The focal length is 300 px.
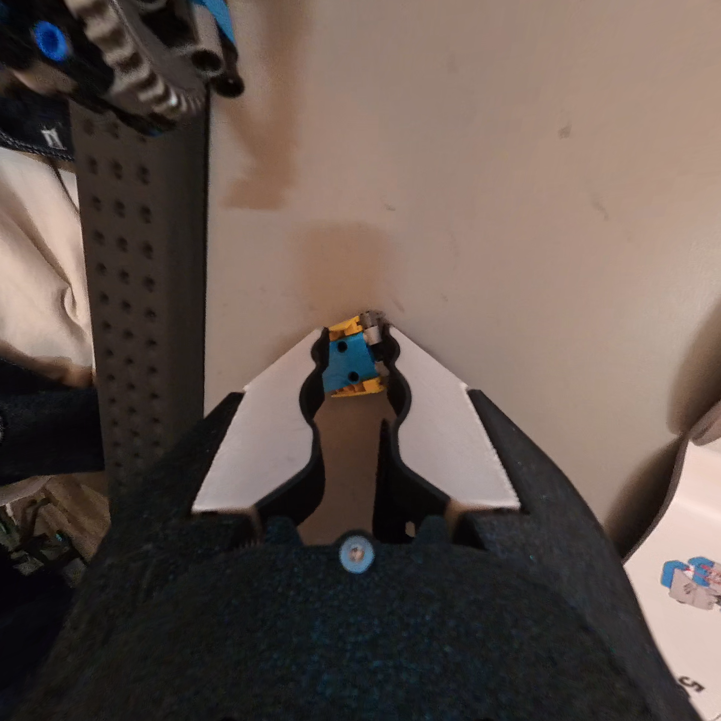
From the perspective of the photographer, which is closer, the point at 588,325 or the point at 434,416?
the point at 434,416

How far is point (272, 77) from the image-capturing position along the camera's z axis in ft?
0.51

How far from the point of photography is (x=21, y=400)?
256 millimetres

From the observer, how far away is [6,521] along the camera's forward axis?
2.81 metres

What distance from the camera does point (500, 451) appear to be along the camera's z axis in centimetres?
7.4

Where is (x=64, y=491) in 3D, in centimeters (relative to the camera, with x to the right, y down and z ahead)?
(-227.4, 100.6, 232.6)

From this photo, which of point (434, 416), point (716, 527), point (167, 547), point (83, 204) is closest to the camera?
point (167, 547)

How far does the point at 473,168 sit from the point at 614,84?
4.8 cm

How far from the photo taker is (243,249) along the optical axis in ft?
0.62

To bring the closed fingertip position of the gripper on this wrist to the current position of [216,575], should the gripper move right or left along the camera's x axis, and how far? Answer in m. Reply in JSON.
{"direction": "left", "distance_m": 0.023}

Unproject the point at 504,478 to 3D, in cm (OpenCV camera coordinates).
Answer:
(3.2, 2.7, 6.8)

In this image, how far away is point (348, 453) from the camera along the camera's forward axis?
7.39 inches

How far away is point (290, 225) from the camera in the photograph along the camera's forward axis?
17.1 centimetres

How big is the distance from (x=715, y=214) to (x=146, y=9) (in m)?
0.16

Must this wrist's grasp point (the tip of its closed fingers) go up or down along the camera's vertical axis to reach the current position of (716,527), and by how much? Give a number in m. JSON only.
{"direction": "down", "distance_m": 0.074}

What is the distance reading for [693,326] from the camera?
0.352 feet

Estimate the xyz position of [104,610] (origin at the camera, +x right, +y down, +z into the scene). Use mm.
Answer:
(-41, 40, 48)

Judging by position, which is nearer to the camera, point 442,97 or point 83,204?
point 442,97

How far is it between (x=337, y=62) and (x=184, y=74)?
0.12m

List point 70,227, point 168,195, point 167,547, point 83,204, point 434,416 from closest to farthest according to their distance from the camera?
1. point 167,547
2. point 434,416
3. point 168,195
4. point 83,204
5. point 70,227

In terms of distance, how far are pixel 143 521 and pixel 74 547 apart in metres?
3.87

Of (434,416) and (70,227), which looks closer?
(434,416)

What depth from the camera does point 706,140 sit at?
0.317ft

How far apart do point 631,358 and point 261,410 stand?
137 millimetres

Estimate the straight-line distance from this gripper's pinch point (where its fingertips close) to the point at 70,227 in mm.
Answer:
293

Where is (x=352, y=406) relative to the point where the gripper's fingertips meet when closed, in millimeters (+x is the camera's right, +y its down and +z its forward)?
(-4, 42, 27)

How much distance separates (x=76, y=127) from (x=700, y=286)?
1.092 feet
